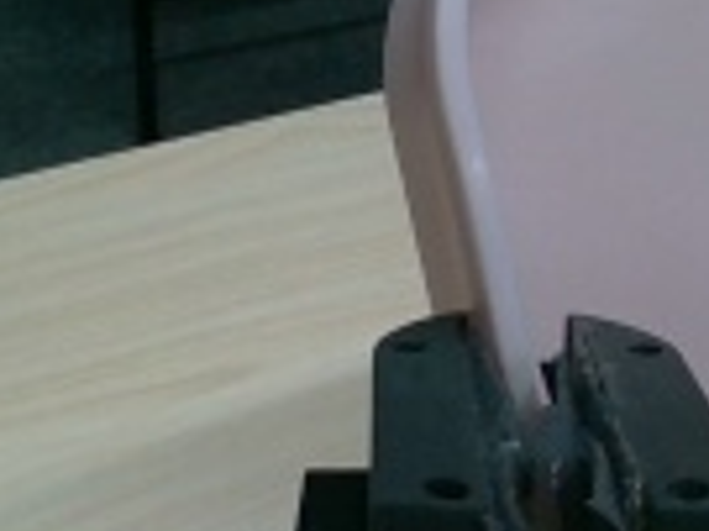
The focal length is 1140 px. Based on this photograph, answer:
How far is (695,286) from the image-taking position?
15.2 cm

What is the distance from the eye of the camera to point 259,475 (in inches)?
13.26

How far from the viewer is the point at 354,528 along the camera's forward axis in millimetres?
85

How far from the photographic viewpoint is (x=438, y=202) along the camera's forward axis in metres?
0.109

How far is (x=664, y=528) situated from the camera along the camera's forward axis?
0.074 meters

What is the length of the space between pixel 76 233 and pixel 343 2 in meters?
1.343

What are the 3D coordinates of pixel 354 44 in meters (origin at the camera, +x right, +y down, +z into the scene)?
(0.003, -0.306, 1.626)

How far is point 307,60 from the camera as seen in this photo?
5.206 ft

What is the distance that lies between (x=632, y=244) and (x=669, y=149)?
0.014 meters

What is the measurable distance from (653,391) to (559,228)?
0.049m

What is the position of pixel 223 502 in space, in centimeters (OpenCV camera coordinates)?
(-3.8, 6.9, 33.0)

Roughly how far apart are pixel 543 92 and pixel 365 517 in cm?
6.8

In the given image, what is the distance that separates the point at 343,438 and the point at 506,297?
0.253 meters

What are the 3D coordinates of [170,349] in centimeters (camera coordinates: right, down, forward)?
(-5.9, 2.8, 37.0)

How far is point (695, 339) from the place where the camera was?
152 millimetres

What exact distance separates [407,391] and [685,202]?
0.073 meters

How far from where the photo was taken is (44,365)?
0.361 metres

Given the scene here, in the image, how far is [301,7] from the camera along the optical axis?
167.2 centimetres
